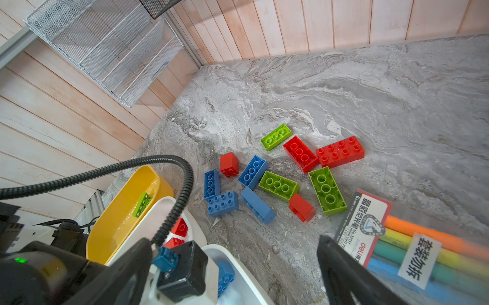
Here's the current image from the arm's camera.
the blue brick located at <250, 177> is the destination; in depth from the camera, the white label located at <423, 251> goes farther
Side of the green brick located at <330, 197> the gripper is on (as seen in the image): left
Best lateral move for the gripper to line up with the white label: right.
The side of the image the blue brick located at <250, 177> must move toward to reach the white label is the right.
